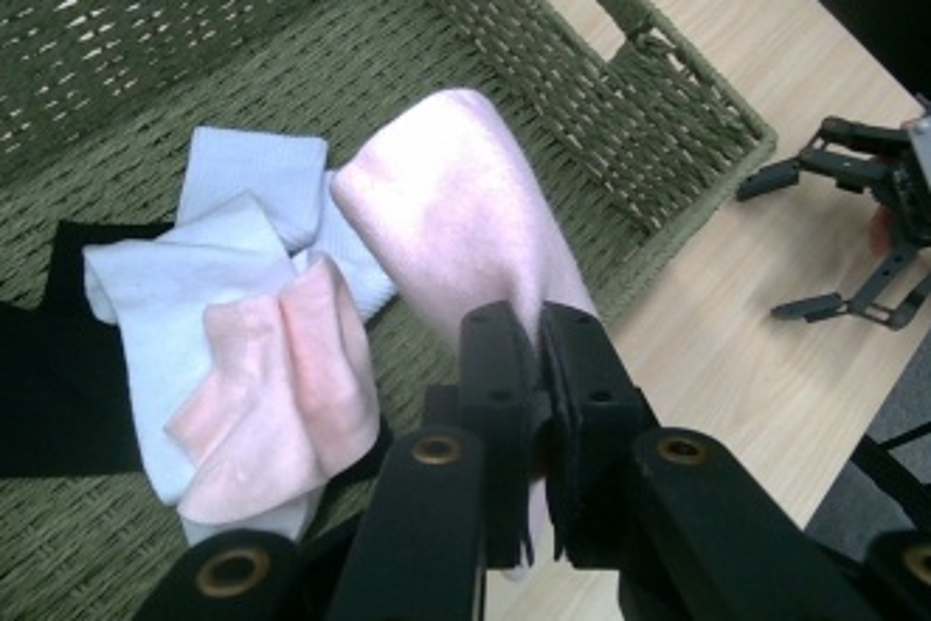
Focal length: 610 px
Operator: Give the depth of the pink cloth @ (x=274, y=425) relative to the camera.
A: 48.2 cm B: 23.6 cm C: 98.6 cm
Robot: B
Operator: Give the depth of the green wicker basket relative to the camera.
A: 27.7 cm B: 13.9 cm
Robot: A
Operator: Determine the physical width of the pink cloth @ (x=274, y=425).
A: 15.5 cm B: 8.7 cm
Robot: B
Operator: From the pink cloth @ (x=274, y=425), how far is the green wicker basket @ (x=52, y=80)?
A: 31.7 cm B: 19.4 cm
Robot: B
